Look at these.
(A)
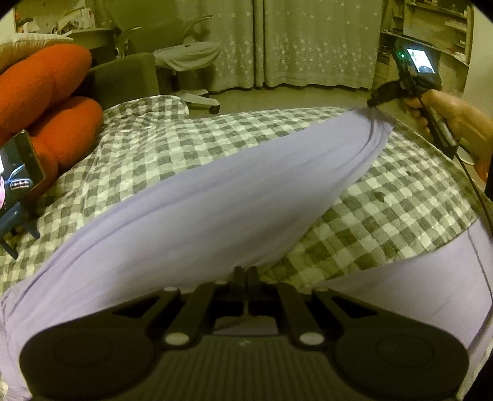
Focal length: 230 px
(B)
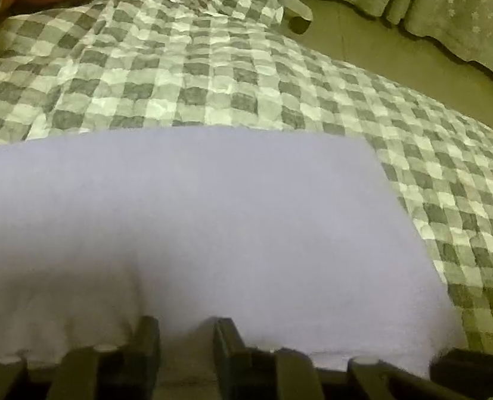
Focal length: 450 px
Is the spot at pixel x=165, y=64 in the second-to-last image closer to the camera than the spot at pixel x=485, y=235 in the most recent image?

No

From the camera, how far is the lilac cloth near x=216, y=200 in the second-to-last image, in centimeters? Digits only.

21.8

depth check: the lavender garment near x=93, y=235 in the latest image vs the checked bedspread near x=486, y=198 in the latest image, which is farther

checked bedspread

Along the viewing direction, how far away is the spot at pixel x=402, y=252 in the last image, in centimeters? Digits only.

23.1

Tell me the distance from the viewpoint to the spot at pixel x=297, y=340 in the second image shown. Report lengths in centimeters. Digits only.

18.0

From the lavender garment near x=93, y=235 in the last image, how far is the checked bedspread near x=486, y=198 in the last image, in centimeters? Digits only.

29.8

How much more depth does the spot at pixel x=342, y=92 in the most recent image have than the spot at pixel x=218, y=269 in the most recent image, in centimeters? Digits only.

16.7

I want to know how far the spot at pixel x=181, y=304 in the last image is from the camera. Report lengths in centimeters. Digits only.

17.3

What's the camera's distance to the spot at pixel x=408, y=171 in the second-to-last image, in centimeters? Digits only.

25.7

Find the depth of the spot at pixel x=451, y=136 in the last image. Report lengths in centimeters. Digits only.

37.3

